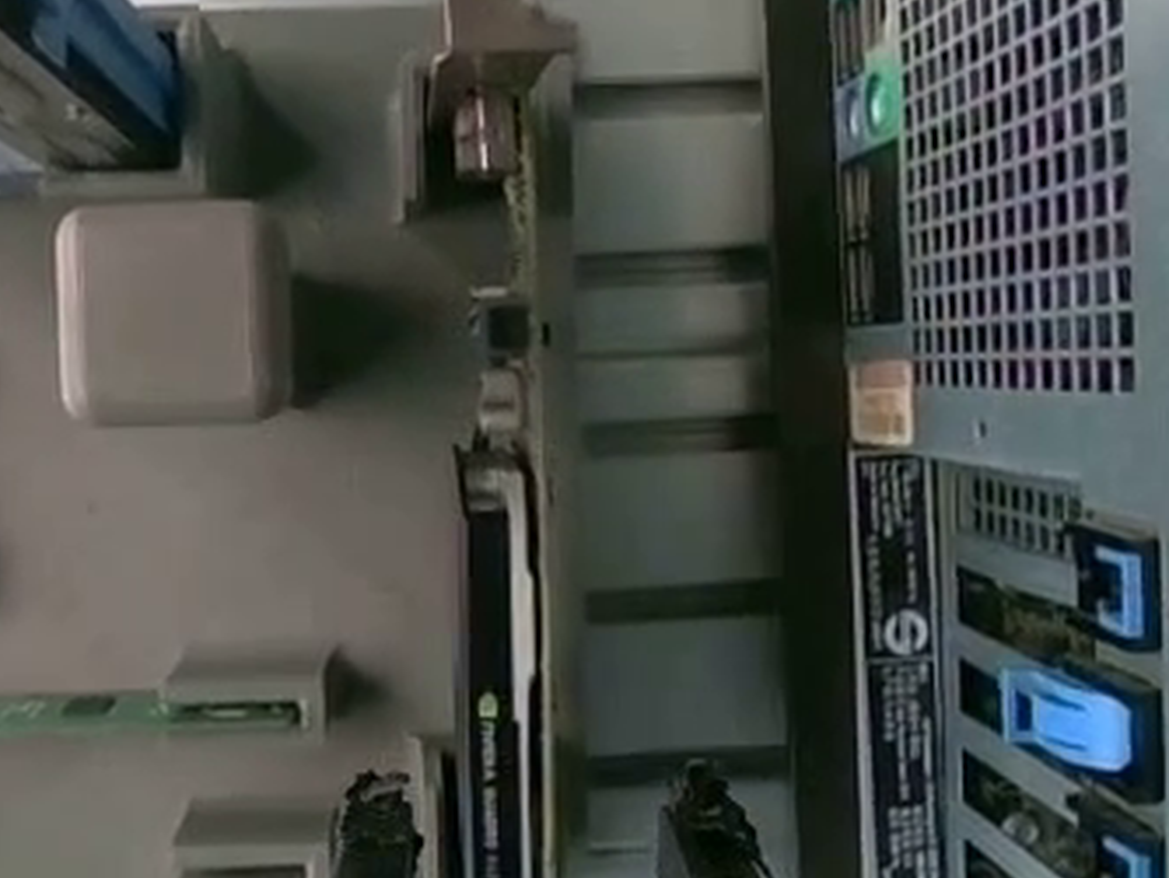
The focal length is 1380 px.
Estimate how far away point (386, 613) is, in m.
0.322
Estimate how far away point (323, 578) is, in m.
0.322
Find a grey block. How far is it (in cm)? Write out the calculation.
Pixel: (173, 288)
Edges: (61, 318), (288, 309)
Size in pixels = sqrt((288 - 61)^2 + (318 - 309)^2) = 227 px
Real size ≈ 2.9 cm
Depth = focal length * real size / size in pixels = 1380 * 2.9 / 227 = 17.6 cm
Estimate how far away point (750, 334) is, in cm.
32.6
